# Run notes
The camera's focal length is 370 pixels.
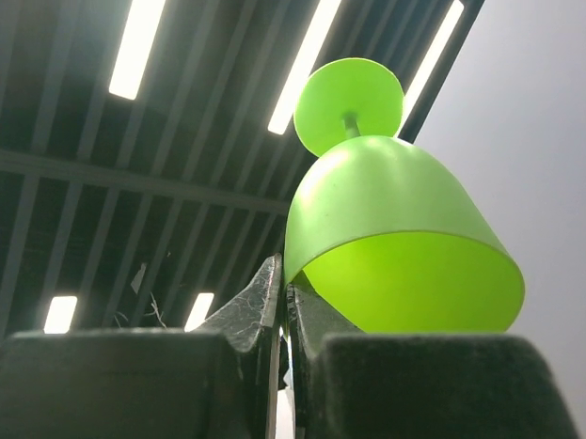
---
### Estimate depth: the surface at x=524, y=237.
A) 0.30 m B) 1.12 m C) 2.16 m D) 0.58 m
D

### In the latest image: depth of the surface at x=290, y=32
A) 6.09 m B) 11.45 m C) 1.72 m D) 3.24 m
C

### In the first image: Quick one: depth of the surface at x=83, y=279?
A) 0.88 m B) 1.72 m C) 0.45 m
B

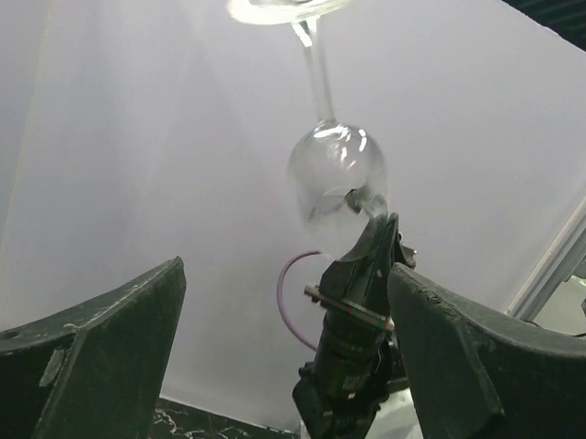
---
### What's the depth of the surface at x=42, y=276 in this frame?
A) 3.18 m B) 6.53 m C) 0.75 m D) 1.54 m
C

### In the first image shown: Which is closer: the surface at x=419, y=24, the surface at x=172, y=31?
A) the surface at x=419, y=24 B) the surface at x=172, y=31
B

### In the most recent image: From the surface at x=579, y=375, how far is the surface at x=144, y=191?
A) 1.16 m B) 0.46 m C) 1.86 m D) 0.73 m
D

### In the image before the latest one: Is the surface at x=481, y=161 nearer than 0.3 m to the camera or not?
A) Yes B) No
B

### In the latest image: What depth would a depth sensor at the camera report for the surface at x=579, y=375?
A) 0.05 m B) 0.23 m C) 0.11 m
A

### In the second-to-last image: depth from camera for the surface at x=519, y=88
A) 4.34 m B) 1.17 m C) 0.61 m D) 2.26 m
C

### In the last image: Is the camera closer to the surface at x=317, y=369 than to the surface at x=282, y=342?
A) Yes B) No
A

